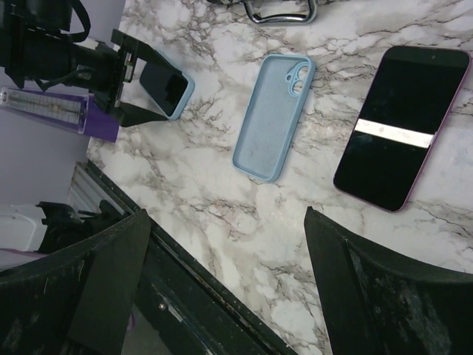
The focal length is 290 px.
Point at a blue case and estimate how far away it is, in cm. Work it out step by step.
Pixel: (276, 103)
Opposite edges: (251, 175), (292, 55)
Size in the image = √((292 − 251)² + (175 − 55)²) = 127 px
Real size ≈ 15.1 cm
Depth = focal length × real size / size in the image = 290 × 15.1 / 127 = 34.5 cm
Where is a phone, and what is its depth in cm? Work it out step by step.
Pixel: (417, 80)
Opposite edges: (362, 200), (432, 48)
Size in the image = √((432 − 362)² + (200 − 48)²) = 167 px
Real size ≈ 14.4 cm
Depth = focal length × real size / size in the image = 290 × 14.4 / 167 = 25.0 cm
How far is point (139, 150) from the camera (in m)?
0.557
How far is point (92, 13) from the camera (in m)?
0.641
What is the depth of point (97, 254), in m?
0.094
